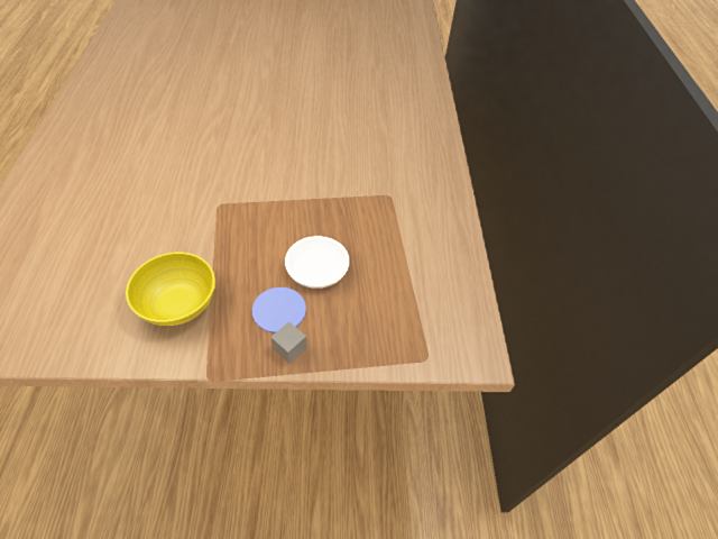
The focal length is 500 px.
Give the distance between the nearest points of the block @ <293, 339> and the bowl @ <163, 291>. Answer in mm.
114
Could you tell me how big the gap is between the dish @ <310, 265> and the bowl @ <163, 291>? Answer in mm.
118
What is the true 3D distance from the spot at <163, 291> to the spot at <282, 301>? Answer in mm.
195
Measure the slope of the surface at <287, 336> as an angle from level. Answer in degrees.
0
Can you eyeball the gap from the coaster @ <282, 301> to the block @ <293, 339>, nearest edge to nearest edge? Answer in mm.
6
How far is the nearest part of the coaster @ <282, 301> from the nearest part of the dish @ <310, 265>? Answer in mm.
14
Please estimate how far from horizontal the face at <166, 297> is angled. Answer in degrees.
2
